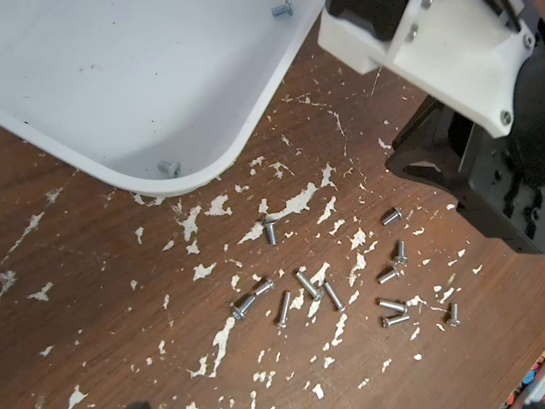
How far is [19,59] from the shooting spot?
24.8 cm

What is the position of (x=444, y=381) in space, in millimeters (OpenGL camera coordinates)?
(133, -128, -273)

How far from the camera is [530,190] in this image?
0.494 ft

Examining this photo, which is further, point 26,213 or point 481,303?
point 481,303

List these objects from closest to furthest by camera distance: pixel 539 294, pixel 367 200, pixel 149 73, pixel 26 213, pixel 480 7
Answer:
pixel 480 7, pixel 26 213, pixel 149 73, pixel 367 200, pixel 539 294

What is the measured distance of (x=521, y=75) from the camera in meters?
0.133

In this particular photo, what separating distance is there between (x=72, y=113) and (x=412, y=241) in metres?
0.247

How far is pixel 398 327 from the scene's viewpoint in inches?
10.72

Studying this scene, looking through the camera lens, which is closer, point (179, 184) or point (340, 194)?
point (179, 184)

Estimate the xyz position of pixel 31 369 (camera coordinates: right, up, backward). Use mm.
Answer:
(-125, -82, -222)

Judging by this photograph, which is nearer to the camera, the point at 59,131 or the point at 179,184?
the point at 179,184

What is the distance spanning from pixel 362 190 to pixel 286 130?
0.237 ft

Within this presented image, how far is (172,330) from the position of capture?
0.786ft

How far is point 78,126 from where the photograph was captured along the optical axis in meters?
0.248

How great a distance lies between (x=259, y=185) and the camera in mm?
269

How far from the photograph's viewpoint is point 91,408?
0.224m

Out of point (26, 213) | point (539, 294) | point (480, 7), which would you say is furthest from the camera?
point (539, 294)

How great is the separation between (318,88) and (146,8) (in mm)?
127

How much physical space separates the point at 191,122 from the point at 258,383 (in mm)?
165

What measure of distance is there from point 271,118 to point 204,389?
174 mm

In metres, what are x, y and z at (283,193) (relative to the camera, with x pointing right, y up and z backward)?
(0.010, 0.007, -0.272)

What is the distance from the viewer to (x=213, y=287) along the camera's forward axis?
0.249 metres

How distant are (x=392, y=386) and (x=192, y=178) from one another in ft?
0.647
